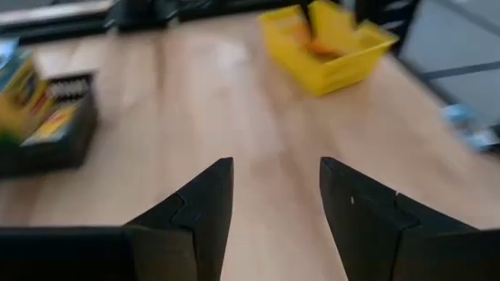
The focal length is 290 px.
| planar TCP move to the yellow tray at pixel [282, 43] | right: 2.8 cm, then up: 2.1 cm |
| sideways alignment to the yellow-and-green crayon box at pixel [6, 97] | left: 21.8 cm |
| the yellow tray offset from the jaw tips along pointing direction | 29.4 cm |
